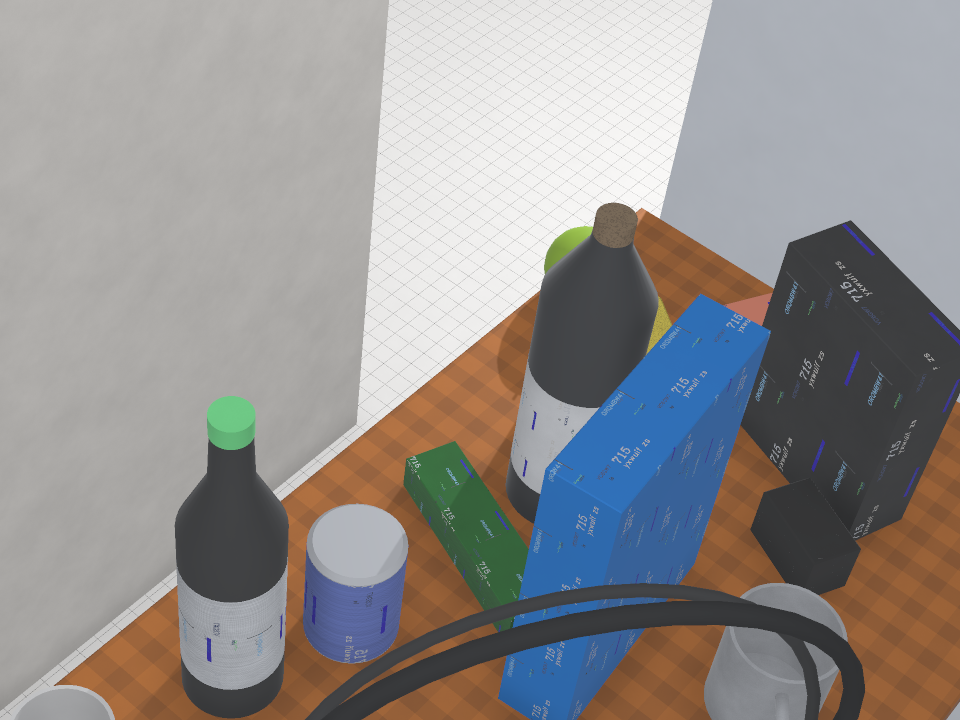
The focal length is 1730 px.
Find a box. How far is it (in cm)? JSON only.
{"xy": [852, 377], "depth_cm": 135.1}
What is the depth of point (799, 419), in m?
1.43
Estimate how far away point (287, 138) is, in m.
1.79
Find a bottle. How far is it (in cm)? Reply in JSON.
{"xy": [232, 574], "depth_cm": 113.8}
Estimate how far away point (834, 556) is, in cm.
136.3
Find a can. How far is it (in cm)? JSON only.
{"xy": [354, 582], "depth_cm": 123.4}
